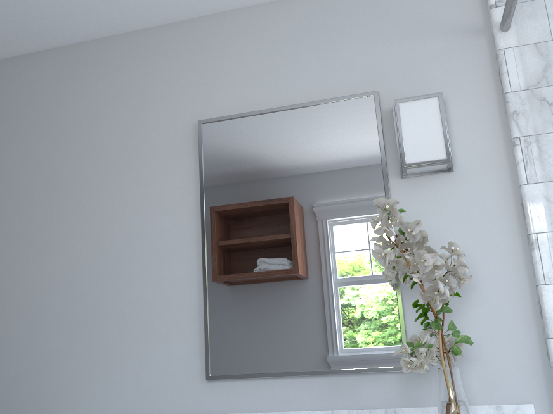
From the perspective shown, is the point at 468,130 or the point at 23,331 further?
the point at 23,331

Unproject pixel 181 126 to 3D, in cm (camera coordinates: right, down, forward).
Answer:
(-38, -32, 223)

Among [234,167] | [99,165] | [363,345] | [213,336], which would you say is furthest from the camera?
[99,165]

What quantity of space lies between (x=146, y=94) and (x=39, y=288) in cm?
90

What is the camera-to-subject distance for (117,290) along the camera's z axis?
2137 millimetres

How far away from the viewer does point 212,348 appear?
1.97 m

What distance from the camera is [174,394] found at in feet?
6.52

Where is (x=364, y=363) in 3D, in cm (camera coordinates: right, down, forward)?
(29, 51, 184)

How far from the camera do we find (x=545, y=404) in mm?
1709

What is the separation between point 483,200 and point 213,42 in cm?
121

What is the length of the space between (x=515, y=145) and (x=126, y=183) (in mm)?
1437

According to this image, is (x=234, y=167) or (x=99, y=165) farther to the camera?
(x=99, y=165)

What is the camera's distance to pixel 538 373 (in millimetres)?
1733

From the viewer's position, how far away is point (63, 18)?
89.6 inches

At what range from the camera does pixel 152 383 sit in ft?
6.62

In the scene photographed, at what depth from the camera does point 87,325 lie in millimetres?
2133

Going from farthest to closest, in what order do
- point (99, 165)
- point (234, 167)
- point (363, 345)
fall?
1. point (99, 165)
2. point (234, 167)
3. point (363, 345)

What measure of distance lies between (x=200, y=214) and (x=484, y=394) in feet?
3.77

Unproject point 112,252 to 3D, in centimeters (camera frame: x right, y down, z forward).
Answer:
(-64, 18, 218)

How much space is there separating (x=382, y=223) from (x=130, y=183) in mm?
1113

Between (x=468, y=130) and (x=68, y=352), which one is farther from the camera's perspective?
(x=68, y=352)

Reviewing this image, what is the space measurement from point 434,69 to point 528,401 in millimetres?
1146

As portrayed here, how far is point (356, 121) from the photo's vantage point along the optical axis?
2.03 m
